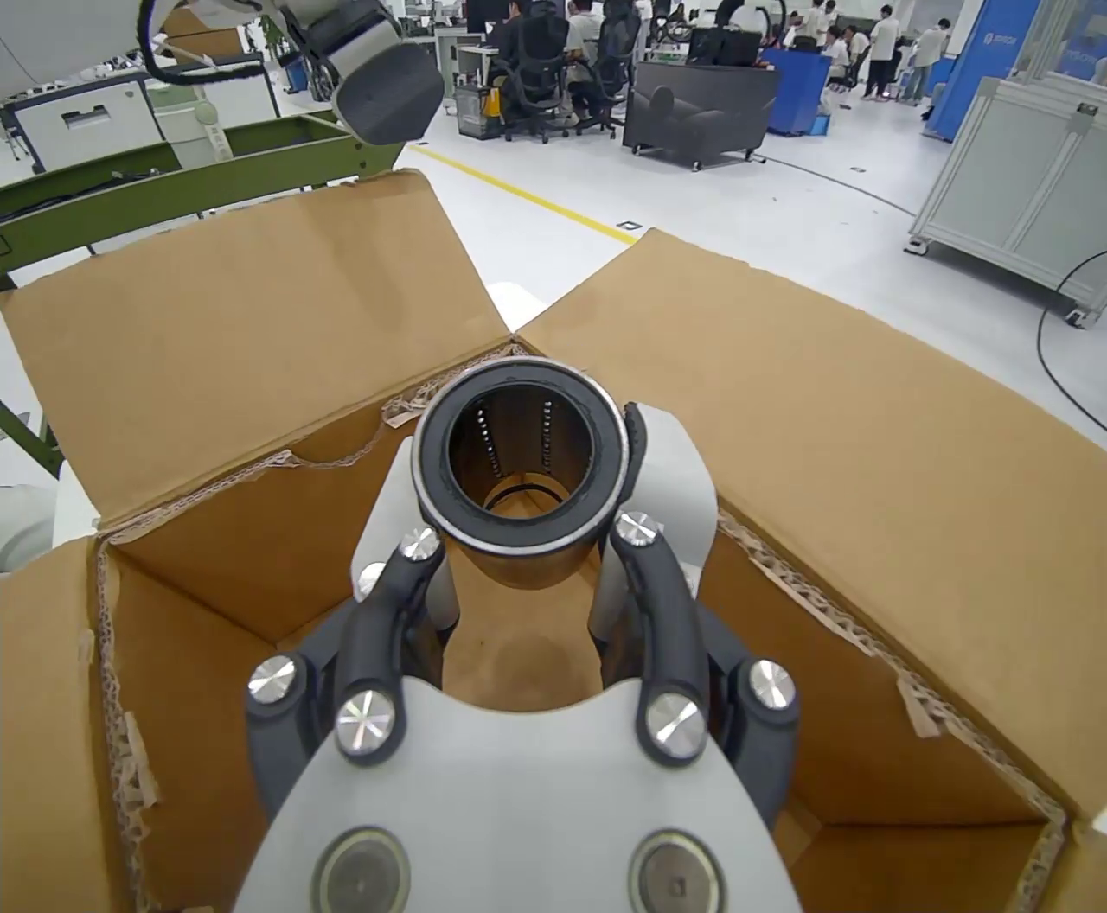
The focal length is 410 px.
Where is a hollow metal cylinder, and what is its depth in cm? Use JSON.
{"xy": [521, 455], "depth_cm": 12.3}
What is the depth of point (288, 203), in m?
0.209
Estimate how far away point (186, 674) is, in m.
0.181
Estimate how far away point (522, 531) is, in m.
0.082
